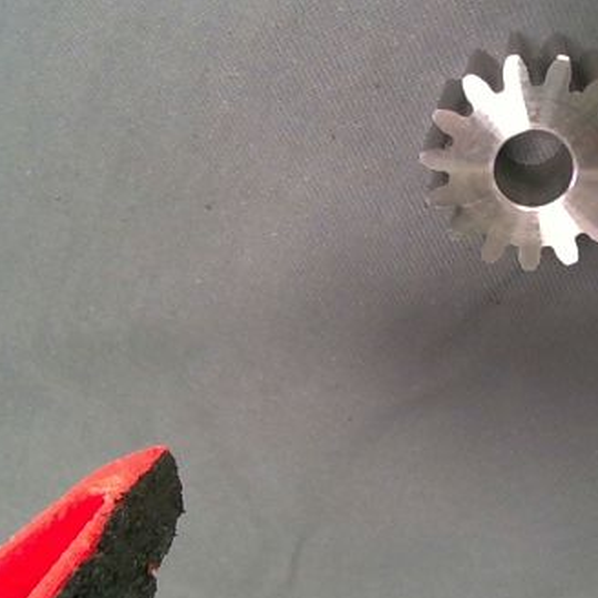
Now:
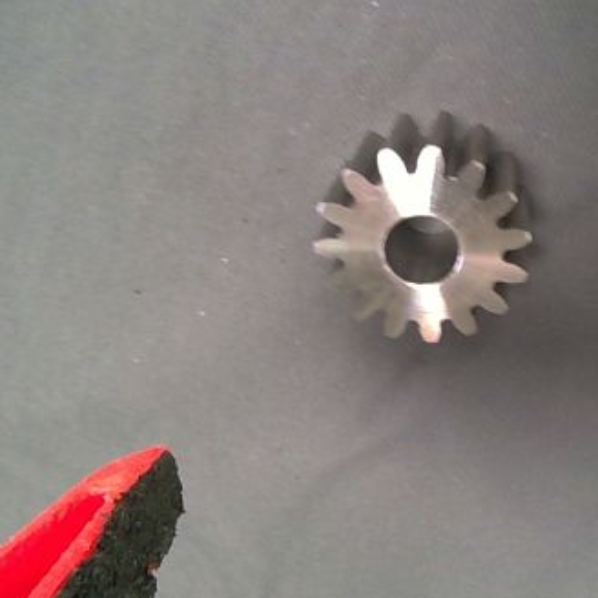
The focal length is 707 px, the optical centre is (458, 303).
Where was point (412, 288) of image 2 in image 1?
[518, 210]
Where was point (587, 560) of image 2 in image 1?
out of view
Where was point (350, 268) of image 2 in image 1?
[455, 183]
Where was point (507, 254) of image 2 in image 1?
out of view
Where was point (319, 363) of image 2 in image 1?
[390, 296]
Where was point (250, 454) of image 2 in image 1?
[304, 391]
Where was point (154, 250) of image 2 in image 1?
[231, 162]
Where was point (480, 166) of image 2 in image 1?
out of view
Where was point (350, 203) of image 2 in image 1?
[466, 111]
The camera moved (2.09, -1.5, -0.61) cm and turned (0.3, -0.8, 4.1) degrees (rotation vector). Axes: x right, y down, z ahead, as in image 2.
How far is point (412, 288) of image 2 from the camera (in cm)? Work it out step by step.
Same point in image 1: (518, 210)
Lens distortion: small
Corrected for the turn = (518, 210) rotated by (-0.3, 0.8, -4.1) degrees = (521, 209)
Disparity in x = 521 - 412 = 109 px
Pixels from centre = 521 - 458 = 63 px
Depth = (focal length * move right - pixels from centre * move ahead) / disparity = (707 * 2.09 - 63 * (-0.61)) / 109 = (1477.63 - (-38.43)) / 109 = 1516.06 / 109 = 13.9 cm
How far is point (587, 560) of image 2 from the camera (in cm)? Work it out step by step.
Same point in image 1: out of view, so can't triangulate
Depth by eye ≈ 21.0 cm
